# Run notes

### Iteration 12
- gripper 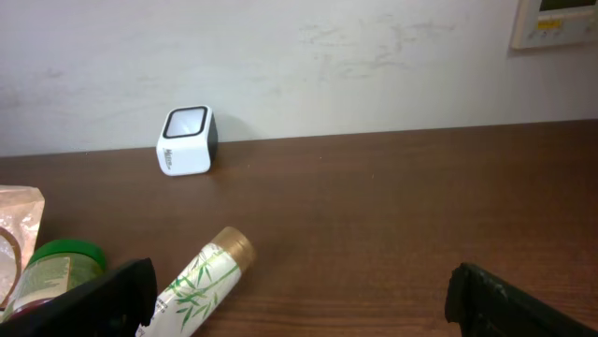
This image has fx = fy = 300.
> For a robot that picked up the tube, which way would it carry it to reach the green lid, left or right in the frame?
left

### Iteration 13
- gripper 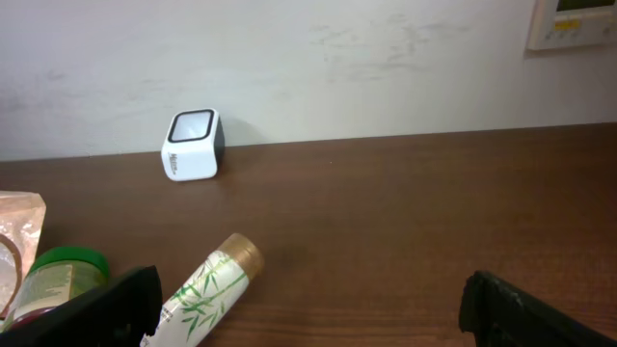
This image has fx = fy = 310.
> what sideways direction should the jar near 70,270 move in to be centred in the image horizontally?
right
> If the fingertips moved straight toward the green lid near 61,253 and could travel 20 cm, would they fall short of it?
yes

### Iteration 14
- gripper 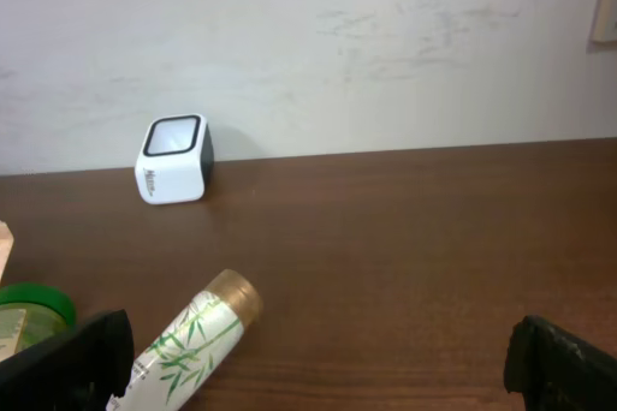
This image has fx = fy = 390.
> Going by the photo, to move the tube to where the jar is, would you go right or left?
left
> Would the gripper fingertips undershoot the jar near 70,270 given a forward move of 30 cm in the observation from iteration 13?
no
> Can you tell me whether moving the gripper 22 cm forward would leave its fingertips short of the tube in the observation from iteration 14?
no
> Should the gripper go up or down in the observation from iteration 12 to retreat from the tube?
up
